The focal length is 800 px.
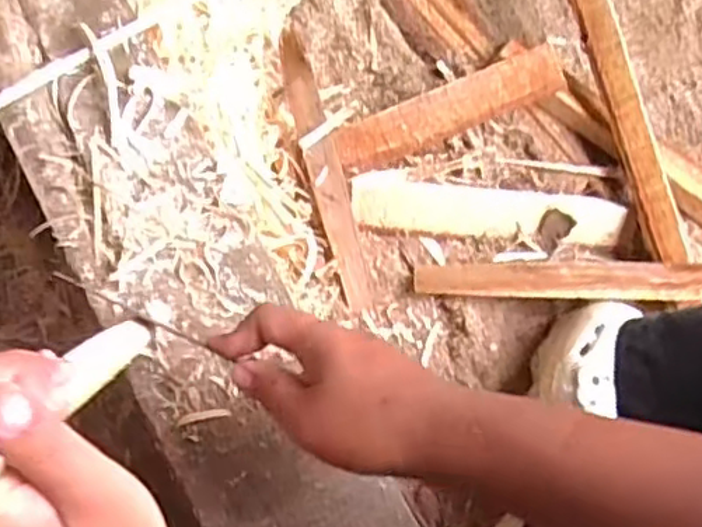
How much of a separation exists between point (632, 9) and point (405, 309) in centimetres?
35.5

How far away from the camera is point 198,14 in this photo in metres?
0.651

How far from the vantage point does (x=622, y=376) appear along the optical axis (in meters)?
0.480

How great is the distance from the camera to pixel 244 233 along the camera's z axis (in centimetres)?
53.2

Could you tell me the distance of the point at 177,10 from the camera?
64.6 centimetres

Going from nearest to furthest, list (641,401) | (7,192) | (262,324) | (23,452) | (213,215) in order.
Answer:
(23,452), (262,324), (641,401), (213,215), (7,192)

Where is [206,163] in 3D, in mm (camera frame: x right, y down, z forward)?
(-99, -69, 542)

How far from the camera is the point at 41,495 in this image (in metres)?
0.288

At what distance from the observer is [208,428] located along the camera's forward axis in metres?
0.493

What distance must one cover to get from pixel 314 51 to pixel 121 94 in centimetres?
21.6

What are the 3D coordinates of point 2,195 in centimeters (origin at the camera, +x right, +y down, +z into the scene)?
(-28.6, -5.6, 64.2)

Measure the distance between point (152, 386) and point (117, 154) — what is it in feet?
0.524

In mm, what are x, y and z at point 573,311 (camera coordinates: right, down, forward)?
(178, 39, 650)

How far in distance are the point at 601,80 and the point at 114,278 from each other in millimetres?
419

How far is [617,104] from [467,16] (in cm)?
15.2

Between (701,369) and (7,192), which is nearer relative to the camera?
(701,369)

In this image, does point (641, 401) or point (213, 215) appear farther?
point (213, 215)

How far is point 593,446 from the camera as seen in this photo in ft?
1.043

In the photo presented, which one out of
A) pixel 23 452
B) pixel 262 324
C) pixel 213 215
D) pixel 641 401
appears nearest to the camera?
pixel 23 452

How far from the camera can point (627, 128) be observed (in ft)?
2.137

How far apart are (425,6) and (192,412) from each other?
41.9 centimetres

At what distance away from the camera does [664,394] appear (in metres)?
0.469

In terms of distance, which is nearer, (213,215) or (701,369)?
(701,369)
